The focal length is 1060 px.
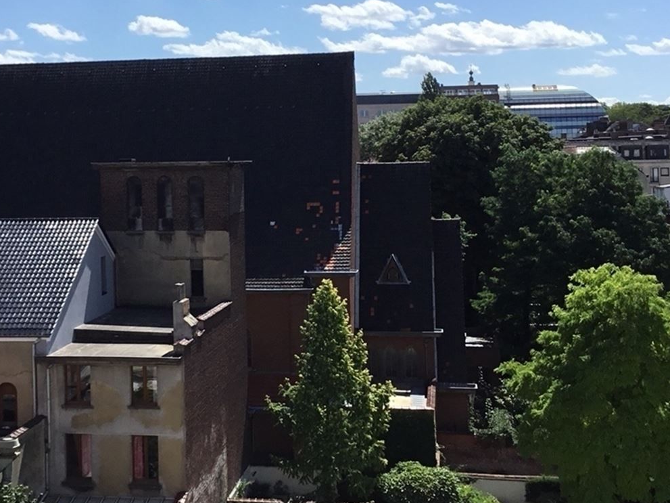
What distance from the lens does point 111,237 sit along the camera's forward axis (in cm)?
3511

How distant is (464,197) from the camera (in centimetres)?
5810

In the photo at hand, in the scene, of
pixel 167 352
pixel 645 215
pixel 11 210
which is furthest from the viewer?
pixel 645 215

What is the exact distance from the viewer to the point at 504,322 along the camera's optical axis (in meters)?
48.0

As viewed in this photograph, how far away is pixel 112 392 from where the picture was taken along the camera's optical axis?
2894 centimetres

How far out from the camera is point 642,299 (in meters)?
31.3

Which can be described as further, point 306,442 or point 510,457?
point 510,457

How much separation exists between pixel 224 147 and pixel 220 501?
14.7 metres

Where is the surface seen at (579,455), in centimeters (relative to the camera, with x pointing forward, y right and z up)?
(3184, 691, -577)

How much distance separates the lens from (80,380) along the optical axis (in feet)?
95.3

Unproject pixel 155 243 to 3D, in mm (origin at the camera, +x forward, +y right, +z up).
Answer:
(34885, -5968, 256)

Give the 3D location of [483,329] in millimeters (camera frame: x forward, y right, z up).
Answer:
(50675, 6826, -3555)

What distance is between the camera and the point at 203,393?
30965mm

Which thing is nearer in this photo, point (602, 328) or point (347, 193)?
point (602, 328)

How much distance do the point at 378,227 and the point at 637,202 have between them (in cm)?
1287

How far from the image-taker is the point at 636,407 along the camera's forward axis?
31.4m

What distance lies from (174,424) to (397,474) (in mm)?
7554

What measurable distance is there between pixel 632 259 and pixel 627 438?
652 inches

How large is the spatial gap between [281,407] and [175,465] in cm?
473

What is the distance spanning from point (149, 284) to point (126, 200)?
9.60 ft

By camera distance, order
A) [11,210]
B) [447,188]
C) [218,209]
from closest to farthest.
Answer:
[218,209] < [11,210] < [447,188]

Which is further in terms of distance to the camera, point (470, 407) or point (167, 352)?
point (470, 407)

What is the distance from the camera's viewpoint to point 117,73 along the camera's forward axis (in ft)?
142
